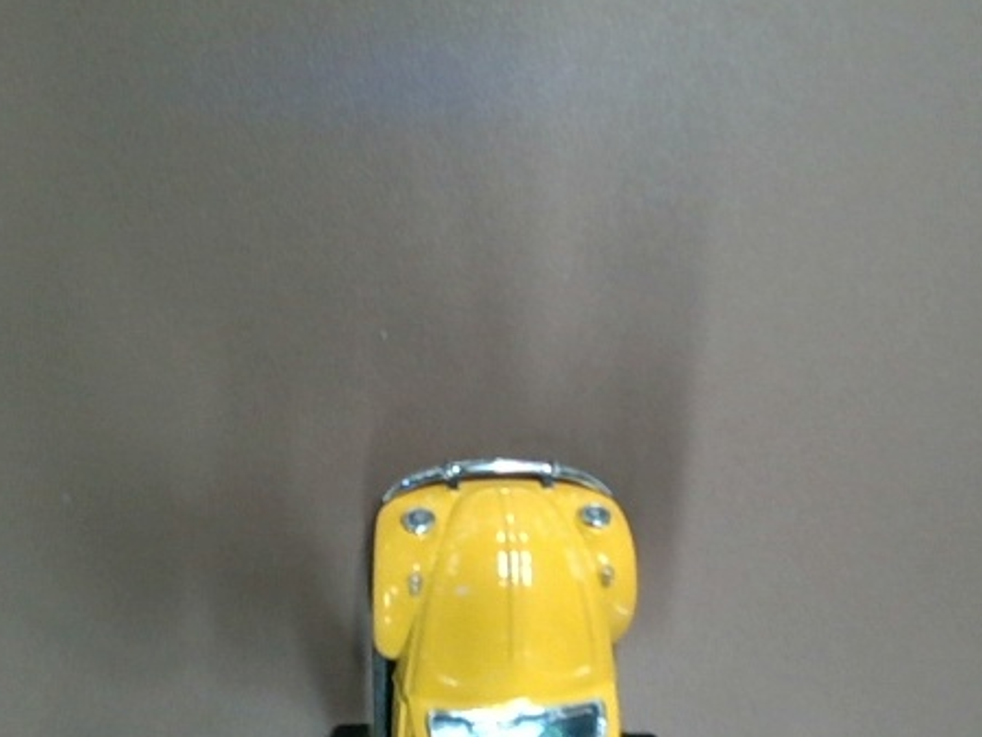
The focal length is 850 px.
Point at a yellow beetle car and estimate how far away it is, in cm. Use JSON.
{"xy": [501, 585], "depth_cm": 13.2}
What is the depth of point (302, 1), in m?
0.140
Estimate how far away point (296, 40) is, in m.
0.141
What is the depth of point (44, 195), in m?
0.140
